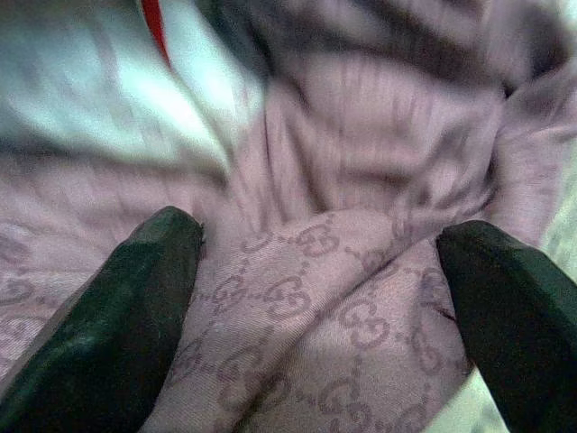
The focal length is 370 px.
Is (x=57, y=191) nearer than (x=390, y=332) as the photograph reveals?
No

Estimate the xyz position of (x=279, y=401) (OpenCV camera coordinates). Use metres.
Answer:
(-0.001, 0.035, 0.068)

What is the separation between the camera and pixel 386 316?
0.08m

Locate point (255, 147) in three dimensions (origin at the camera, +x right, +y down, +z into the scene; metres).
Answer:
(-0.009, -0.018, 0.103)

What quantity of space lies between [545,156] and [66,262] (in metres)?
0.13

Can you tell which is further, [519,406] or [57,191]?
[57,191]

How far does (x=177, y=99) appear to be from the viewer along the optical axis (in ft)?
0.32

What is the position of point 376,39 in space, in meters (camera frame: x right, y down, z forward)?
(0.021, -0.041, 0.087)

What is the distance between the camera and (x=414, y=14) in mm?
81

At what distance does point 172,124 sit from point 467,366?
0.09 metres

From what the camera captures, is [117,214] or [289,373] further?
[117,214]

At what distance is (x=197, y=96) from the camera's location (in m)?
0.10

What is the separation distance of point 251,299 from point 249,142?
0.05 meters

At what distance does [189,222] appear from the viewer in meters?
0.09

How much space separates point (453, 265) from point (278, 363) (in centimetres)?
4.8

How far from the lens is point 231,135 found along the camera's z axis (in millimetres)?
102

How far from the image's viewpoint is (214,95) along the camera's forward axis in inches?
3.90

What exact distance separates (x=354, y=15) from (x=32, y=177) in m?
0.09

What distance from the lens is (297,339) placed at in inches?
2.84

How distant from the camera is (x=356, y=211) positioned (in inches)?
3.81

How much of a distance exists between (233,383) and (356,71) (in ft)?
0.25
